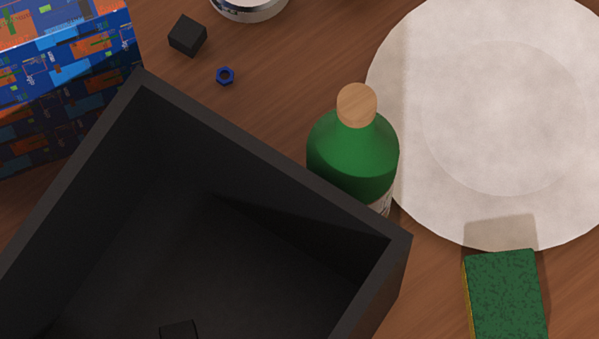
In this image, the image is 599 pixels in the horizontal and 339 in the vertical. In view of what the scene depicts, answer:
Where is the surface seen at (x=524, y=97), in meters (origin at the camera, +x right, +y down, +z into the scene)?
(0.212, -0.068, 1.461)

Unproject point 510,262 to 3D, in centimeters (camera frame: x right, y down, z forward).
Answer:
(18.7, 8.2, 137.6)

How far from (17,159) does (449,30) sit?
0.423 metres

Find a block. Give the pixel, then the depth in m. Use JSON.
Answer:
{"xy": [187, 36], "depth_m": 1.457}

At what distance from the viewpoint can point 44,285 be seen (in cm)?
130.4

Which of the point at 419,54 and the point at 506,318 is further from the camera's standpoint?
the point at 419,54

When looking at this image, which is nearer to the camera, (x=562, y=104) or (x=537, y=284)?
(x=537, y=284)

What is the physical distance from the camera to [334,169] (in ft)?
4.023

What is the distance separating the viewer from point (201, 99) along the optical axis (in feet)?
4.810

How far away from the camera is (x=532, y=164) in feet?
4.728

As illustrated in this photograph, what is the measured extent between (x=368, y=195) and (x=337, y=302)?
0.182 meters

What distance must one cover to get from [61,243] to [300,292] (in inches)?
9.43

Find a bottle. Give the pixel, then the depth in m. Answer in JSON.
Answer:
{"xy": [356, 148], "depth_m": 1.201}

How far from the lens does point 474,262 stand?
4.514 feet

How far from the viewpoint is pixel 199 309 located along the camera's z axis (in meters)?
1.403

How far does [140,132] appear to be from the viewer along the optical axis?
1307mm

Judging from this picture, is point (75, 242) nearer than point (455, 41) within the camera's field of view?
Yes

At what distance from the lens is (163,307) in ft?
4.605

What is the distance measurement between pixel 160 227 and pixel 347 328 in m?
0.306
